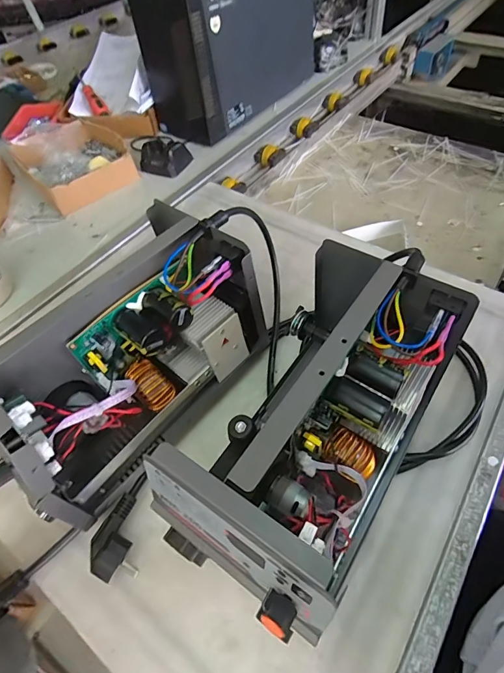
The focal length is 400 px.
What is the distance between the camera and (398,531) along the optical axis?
0.397m

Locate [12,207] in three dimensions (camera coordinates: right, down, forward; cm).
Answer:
(-45.9, -25.0, 77.1)

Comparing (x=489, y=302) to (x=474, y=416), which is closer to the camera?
(x=474, y=416)

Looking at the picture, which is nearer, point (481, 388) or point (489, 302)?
point (481, 388)

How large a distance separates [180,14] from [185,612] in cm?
86.6

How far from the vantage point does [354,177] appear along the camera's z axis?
0.874 metres

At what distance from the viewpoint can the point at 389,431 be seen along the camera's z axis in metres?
0.391

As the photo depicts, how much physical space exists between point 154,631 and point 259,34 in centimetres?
109.9

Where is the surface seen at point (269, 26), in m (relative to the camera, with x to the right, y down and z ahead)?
(0.041, -0.711, 0.860)

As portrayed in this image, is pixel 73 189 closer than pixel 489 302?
No

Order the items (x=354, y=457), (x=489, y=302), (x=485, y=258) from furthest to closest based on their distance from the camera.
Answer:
(x=485, y=258)
(x=489, y=302)
(x=354, y=457)

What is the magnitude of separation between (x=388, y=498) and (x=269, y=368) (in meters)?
0.195

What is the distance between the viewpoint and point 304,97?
3.427 feet

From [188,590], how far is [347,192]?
0.765m

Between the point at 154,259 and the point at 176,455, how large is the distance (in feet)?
0.714

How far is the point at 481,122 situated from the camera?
3.581ft

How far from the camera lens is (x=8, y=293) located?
625mm

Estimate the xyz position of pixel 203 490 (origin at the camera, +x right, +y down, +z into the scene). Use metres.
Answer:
(-0.030, 0.097, 0.263)

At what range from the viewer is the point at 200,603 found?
38.3cm

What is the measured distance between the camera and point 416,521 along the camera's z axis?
0.400 metres

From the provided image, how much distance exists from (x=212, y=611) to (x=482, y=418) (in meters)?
0.339

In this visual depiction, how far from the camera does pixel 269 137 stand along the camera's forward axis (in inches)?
36.17

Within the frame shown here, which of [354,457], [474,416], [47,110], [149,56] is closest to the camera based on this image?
[354,457]
